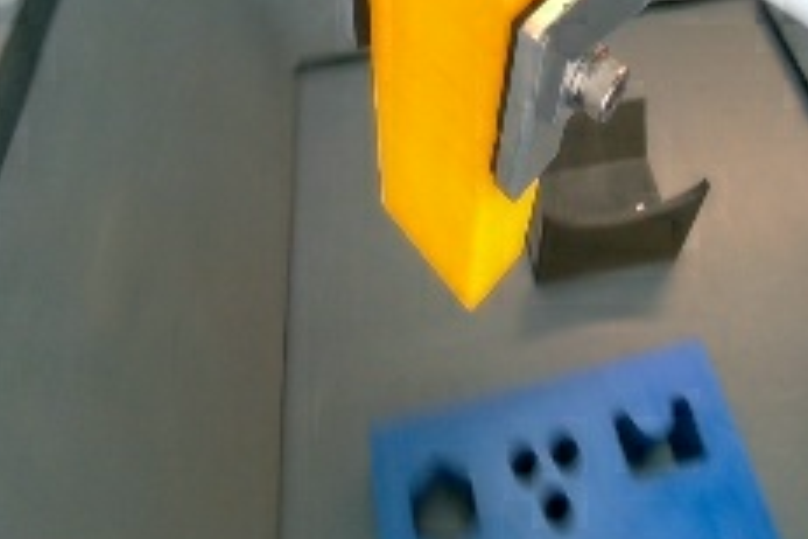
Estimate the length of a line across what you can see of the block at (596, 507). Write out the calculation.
Real span ≈ 22.9 cm
Edge pixels: (378, 531), (757, 490)
Span in the image = sqrt((757 - 378)^2 + (531 - 490)^2) = 381 px
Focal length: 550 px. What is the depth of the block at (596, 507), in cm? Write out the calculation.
Depth = focal length * real span / span in the image = 550 * 22.9 / 381 = 33.1 cm
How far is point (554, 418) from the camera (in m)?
0.354
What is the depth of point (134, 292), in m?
0.366
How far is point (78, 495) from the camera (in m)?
0.302
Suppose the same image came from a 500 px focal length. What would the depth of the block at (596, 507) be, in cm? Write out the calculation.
Depth = focal length * real span / span in the image = 500 * 22.9 / 381 = 30.1 cm
